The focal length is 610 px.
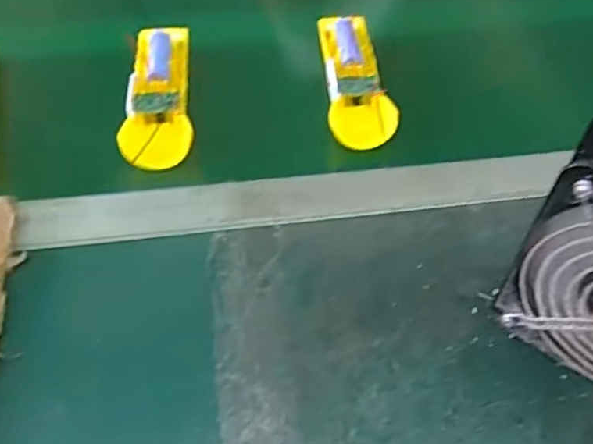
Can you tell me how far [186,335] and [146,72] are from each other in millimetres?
229

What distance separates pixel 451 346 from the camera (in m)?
0.373

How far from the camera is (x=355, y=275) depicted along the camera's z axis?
1.320 feet

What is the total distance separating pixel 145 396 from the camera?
359 mm

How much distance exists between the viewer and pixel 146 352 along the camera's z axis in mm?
374

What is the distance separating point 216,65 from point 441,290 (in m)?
0.773

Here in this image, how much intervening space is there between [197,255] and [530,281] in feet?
0.696

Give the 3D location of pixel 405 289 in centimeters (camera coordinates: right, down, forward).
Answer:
(7.3, 4.5, 39.9)

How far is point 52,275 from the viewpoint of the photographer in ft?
1.312

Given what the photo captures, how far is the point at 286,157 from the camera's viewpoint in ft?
2.998

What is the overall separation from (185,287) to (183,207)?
6.4cm

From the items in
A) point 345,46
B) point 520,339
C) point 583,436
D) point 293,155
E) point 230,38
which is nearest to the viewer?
point 583,436

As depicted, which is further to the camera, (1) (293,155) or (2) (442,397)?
(1) (293,155)

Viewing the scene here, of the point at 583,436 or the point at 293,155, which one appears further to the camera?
the point at 293,155

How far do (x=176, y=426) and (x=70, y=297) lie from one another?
0.363 ft

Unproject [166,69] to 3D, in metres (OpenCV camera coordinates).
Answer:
(-0.105, -0.124, 0.503)

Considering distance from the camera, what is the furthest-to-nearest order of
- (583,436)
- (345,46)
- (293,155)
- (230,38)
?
(230,38), (293,155), (345,46), (583,436)

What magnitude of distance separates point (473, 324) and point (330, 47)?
28.0 cm

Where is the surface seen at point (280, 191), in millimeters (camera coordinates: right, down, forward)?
(-11, -22, 449)

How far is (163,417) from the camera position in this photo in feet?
1.150

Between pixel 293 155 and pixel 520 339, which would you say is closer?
pixel 520 339

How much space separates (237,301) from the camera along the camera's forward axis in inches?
15.41

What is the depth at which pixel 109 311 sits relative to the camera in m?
0.389
